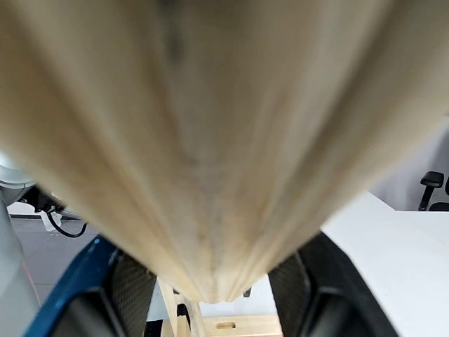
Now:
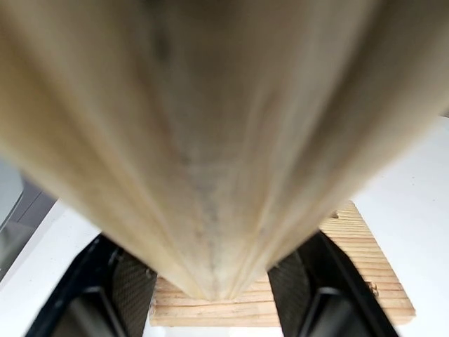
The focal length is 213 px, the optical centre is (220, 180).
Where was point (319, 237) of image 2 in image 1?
on the gripper
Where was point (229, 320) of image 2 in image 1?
out of view
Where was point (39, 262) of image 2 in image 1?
out of view
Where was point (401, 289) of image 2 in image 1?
out of view
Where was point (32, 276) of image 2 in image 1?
out of view
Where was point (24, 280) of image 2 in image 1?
out of view
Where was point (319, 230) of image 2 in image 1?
on the gripper
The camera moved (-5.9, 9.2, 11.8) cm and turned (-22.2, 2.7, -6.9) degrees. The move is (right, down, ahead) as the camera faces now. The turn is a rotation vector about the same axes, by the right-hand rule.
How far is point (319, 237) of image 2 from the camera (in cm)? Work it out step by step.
Match in image 1: it moves with the camera, so can't triangulate
Estimated depth ~ 6.1 cm
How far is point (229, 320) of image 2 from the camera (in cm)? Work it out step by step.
Match in image 1: out of view, so can't triangulate
Estimated depth ~ 9.9 cm
